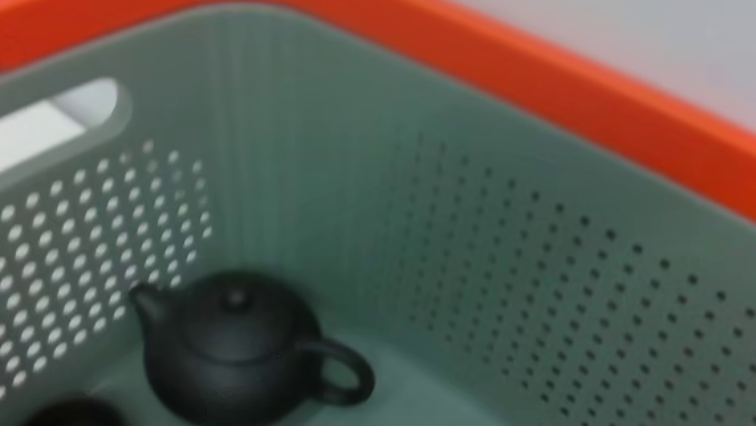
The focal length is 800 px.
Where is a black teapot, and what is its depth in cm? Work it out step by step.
Pixel: (238, 348)
Edges: (144, 363), (327, 339)
Apparent size = √((327 - 144)² + (363 - 339)²) = 185 px
Real size ≈ 8.4 cm
Depth = focal length · real size / apparent size = 800 · 8.4 / 185 = 36.3 cm
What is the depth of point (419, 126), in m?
0.313
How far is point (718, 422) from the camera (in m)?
0.304
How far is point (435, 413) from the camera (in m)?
0.390
